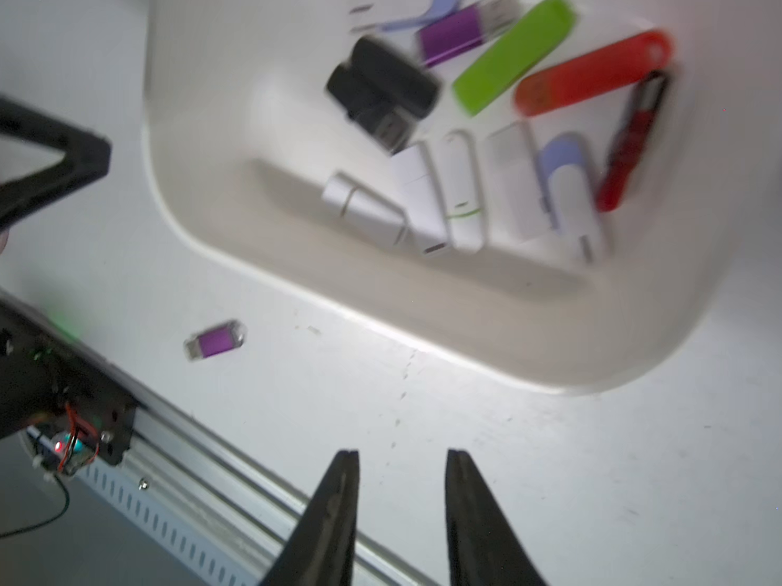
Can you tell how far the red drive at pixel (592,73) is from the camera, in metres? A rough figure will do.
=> 0.16 metres.
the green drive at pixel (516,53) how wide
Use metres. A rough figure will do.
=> 0.02 metres.
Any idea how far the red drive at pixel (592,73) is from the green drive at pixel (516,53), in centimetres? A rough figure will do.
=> 3 centimetres.
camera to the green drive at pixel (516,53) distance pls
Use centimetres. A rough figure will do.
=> 17 centimetres.
